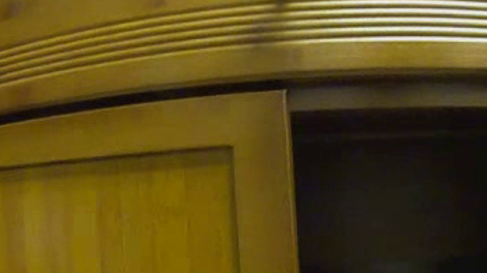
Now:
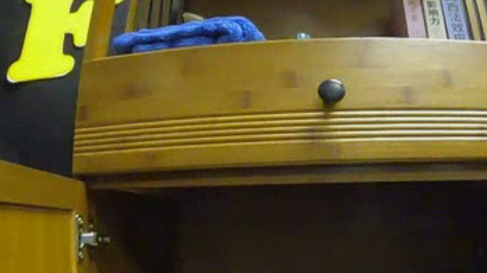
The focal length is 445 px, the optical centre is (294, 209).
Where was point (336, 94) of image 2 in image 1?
out of view
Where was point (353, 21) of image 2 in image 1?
out of view
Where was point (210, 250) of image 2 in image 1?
hidden
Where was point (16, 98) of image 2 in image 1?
out of view
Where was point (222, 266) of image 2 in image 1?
hidden
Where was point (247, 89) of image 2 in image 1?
out of view
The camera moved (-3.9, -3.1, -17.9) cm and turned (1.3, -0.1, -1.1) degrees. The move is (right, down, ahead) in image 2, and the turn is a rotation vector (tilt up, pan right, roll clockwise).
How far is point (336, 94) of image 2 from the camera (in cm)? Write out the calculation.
Match in image 1: out of view, so can't triangulate
Estimated depth ~ 42.2 cm
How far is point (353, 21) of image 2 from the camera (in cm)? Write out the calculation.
Match in image 1: out of view, so can't triangulate
Estimated depth ~ 84.7 cm
